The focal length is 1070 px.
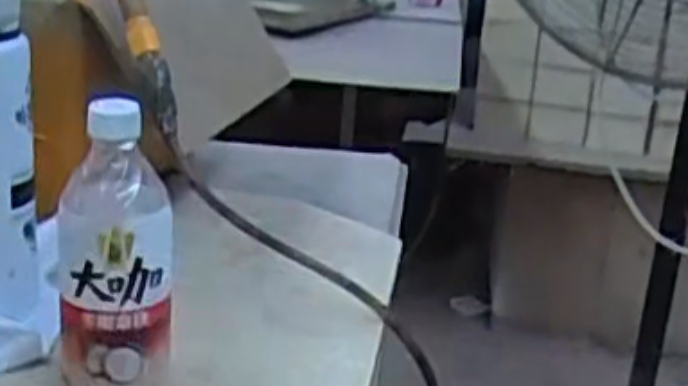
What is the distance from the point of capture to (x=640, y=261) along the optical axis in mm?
2350

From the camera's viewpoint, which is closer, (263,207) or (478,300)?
(263,207)

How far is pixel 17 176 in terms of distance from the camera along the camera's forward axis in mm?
705

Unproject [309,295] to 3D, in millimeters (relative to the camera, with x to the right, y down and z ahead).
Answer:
(-25, 76, 802)

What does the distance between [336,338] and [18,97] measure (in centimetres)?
27.5

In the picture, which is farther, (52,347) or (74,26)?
(74,26)

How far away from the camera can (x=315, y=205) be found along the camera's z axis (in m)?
0.99

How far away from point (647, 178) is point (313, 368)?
5.007 feet

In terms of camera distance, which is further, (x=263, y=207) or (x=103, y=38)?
(x=263, y=207)

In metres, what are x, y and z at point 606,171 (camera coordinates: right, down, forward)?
(0.539, -0.044, 2.225)

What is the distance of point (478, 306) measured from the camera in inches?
93.14

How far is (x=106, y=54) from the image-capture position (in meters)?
0.80

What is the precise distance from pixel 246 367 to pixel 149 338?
0.289 feet

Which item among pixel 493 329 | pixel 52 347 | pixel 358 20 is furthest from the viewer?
pixel 493 329

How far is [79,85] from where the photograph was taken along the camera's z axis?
826 millimetres

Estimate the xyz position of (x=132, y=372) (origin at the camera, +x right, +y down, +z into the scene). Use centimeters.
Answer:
(-12.8, 10.8, 64.7)

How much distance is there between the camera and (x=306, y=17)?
72.83 inches

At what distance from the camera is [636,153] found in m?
2.24

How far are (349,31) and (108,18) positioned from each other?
1.22m

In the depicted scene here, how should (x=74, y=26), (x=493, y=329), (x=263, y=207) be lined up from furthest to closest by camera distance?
(x=493, y=329)
(x=263, y=207)
(x=74, y=26)

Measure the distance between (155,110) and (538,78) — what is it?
1.54 m

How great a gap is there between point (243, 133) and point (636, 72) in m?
0.69

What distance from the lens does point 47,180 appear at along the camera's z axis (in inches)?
36.04
